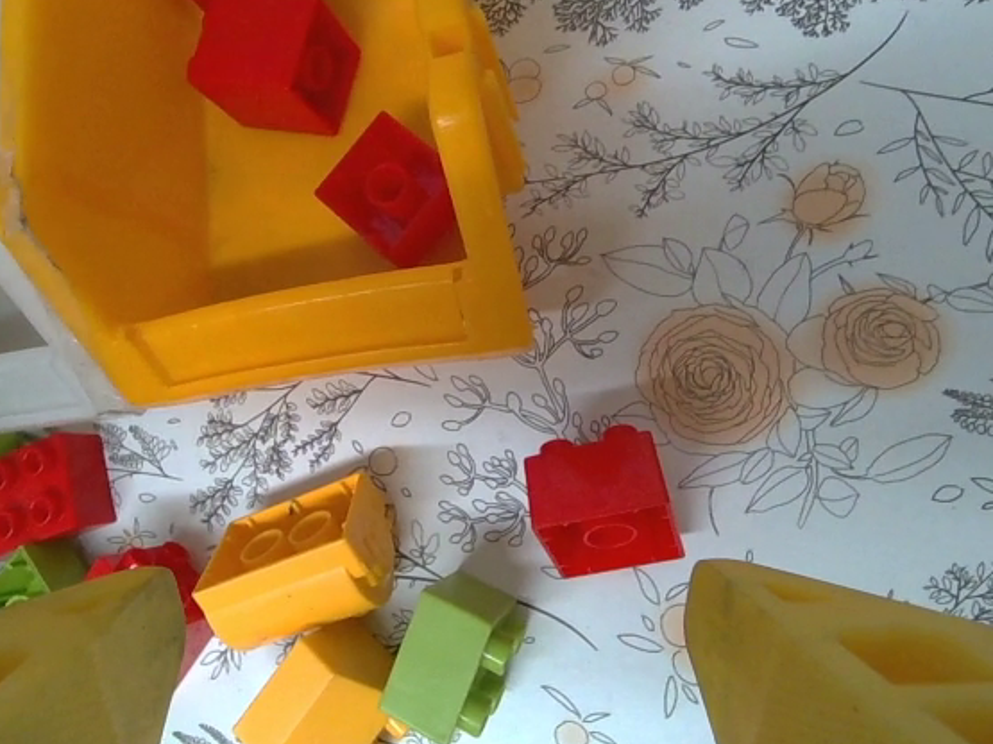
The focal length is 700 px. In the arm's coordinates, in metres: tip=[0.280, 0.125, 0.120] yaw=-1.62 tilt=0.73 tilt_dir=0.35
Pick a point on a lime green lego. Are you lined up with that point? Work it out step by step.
Lime green lego: at (466, 630)
Where the gripper would land if it went straight down: (540, 547)
Offset right in the image ≈ -0.019 m
Offset up in the image ≈ -0.019 m
Image right, in the arm's axes = (cos(yaw), sin(yaw)) = (cos(-1.62), sin(-1.62)) = (-0.049, -0.999)
Image up, in the arm's axes = (-sin(yaw), cos(yaw)) = (0.999, -0.049)
Move = offset right × image right + offset up × image up = -0.019 × (-0.049, -0.999) + (-0.019) × (0.999, -0.049) = (-0.018, 0.020) m
Goal = tip + move = (0.280, 0.125) + (-0.018, 0.020) = (0.262, 0.145) m
Distance to move = √((-0.018)² + 0.020²) = 0.027 m
Lined up (within 0.02 m)? 0.027 ≥ 0.02, so no
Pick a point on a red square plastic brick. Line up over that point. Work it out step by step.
Red square plastic brick: at (596, 496)
Where the gripper would land if it went straight down: (540, 547)
Offset right in the image ≈ 0.013 m
Offset up in the image ≈ 0.012 m
Image right, in the arm's axes = (cos(yaw), sin(yaw)) = (cos(-1.62), sin(-1.62)) = (-0.049, -0.999)
Image up, in the arm's axes = (-sin(yaw), cos(yaw)) = (0.999, -0.049)
Move = offset right × image right + offset up × image up = 0.013 × (-0.049, -0.999) + 0.012 × (0.999, -0.049) = (0.011, -0.014) m
Goal = tip + move = (0.280, 0.125) + (0.011, -0.014) = (0.291, 0.111) m
Distance to move = √(0.011² + (-0.014)²) = 0.018 m
Lined up already (within 0.02 m)? 0.018 < 0.02, so yes
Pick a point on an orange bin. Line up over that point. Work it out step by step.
Orange bin: at (167, 224)
Where the gripper would land if it went straight down: (540, 547)
Offset right in the image ≈ -0.112 m
Offset up in the image ≈ 0.097 m
Image right, in the arm's axes = (cos(yaw), sin(yaw)) = (cos(-1.62), sin(-1.62)) = (-0.049, -0.999)
Image up, in the arm's axes = (-sin(yaw), cos(yaw)) = (0.999, -0.049)
Move = offset right × image right + offset up × image up = -0.112 × (-0.049, -0.999) + 0.097 × (0.999, -0.049) = (0.102, 0.107) m
Goal = tip + move = (0.280, 0.125) + (0.102, 0.107) = (0.382, 0.232) m
Distance to move = √(0.102² + 0.107²) = 0.148 m
Lined up already (within 0.02 m)? 0.148 ≥ 0.02, so no
